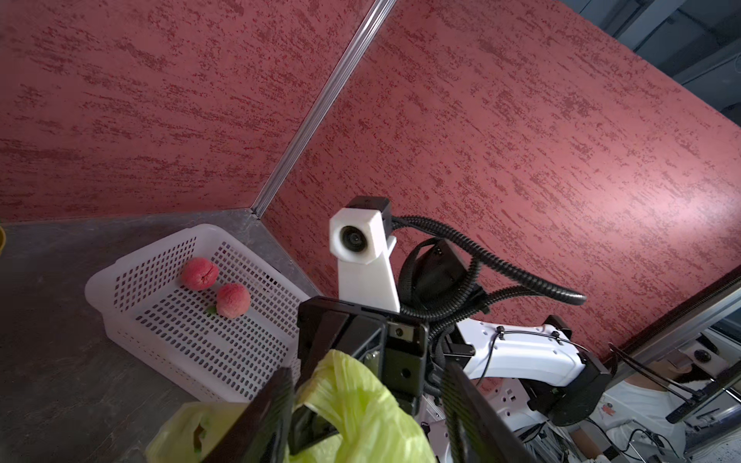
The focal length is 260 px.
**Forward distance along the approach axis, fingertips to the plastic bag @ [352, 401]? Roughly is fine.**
2 cm

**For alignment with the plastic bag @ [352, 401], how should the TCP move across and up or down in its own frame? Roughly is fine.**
1 cm left and 4 cm down

